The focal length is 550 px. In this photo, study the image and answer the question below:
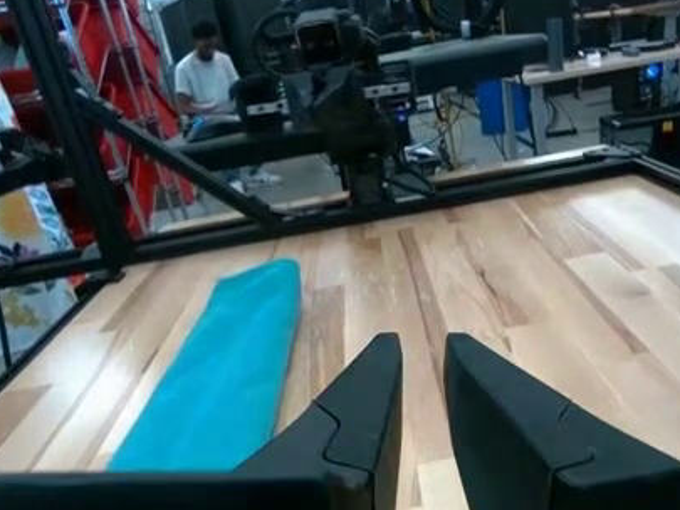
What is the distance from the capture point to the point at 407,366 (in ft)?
1.423

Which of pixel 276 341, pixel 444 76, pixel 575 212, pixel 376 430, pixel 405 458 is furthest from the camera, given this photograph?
pixel 444 76

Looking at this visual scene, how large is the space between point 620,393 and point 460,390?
313mm

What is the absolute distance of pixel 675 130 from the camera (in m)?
2.540

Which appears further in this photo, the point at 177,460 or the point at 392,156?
the point at 392,156

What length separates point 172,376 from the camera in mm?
454

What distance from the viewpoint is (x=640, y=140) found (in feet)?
8.537

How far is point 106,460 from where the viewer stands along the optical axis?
401 mm

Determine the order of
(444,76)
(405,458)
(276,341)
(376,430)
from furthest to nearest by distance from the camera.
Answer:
(444,76), (276,341), (405,458), (376,430)

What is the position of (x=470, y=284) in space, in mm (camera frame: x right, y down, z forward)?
(138, 31, 561)

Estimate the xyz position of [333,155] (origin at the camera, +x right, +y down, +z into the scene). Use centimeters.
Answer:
(-0.8, -13.9, 76.4)

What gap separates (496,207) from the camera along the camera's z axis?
791 millimetres

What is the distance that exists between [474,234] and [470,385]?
64.0 centimetres

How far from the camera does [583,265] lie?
0.546 meters

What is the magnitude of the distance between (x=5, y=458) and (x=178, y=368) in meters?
0.139

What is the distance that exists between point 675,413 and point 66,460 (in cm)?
42.3

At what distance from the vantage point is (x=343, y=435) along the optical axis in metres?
0.064

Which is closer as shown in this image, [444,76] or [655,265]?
[655,265]

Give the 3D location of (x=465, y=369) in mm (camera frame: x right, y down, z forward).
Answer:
(21, 19, 86)

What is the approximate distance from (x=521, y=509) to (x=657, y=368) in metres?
0.362

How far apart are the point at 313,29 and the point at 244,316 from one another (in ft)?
0.980

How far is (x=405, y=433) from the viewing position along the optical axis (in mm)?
354

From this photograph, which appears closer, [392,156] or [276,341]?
[276,341]
